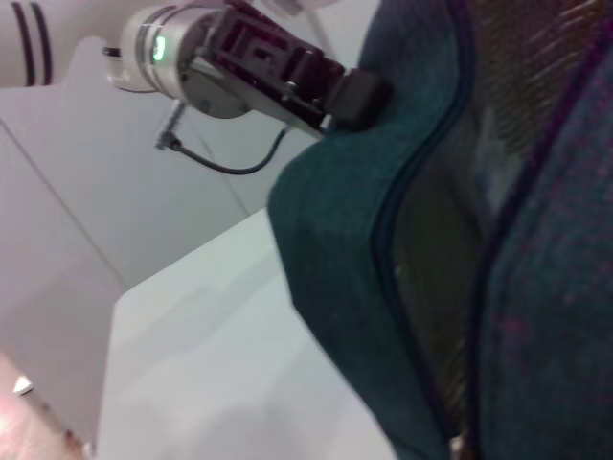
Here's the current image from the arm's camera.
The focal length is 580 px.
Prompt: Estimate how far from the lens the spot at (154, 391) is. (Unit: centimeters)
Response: 51.0 centimeters

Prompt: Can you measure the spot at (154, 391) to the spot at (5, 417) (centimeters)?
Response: 217.9 centimeters

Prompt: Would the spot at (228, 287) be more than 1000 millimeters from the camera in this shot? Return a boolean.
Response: false

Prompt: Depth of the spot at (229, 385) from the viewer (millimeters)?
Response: 463 millimeters

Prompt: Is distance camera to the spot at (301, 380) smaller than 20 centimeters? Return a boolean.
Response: false

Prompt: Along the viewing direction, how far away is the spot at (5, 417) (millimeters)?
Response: 2310 millimeters

